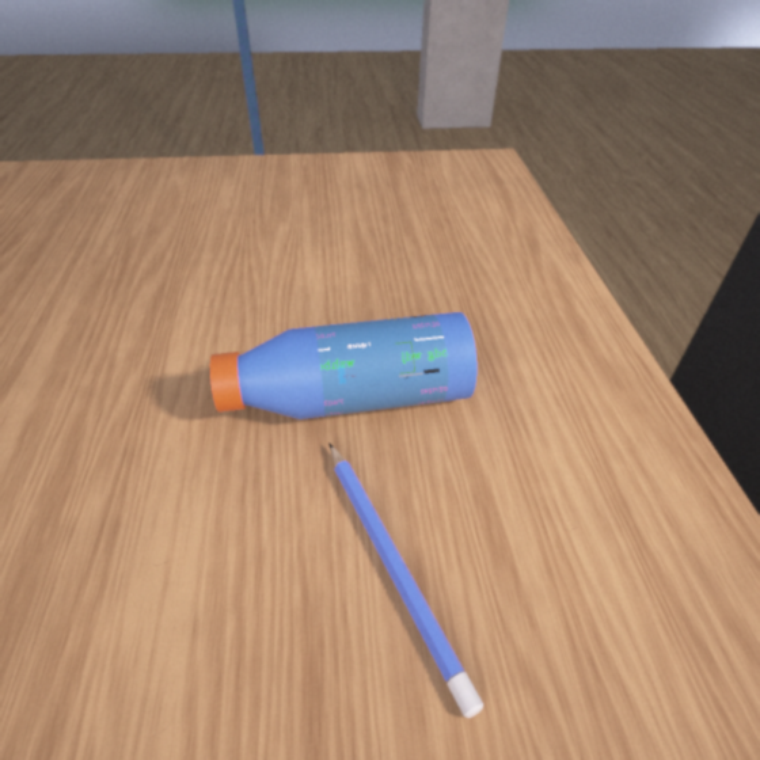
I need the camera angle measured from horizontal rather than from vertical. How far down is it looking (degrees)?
Approximately 44°
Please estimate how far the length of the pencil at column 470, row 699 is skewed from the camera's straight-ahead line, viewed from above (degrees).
Approximately 27°
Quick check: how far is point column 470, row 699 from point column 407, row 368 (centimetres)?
Approximately 14 cm
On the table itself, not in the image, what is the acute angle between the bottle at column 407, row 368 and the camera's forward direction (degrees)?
Approximately 79°
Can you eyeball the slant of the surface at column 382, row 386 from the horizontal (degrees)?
Approximately 74°
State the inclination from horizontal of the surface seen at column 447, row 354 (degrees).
Approximately 44°
